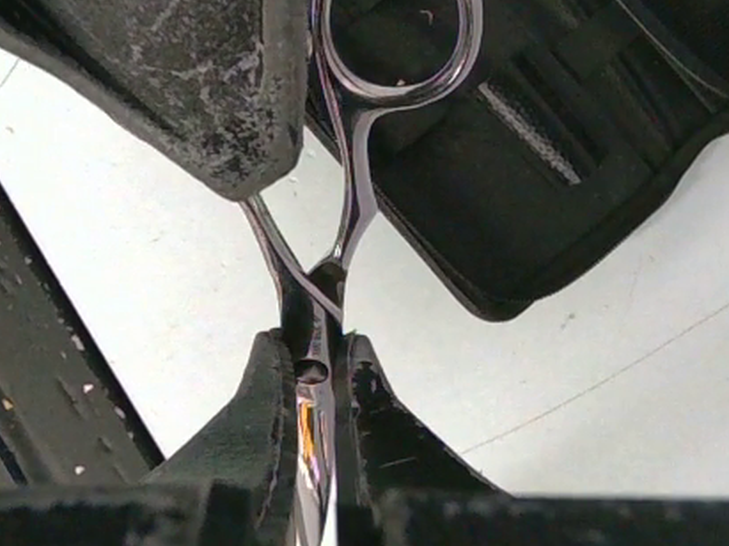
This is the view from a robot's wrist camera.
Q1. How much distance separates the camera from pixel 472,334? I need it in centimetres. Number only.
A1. 32.6

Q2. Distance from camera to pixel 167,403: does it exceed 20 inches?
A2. no

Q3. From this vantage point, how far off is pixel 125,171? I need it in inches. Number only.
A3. 12.9

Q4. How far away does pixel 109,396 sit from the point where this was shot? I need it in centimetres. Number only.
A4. 33.9

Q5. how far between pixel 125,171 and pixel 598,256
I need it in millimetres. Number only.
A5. 199

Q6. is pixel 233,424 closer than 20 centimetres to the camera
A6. yes

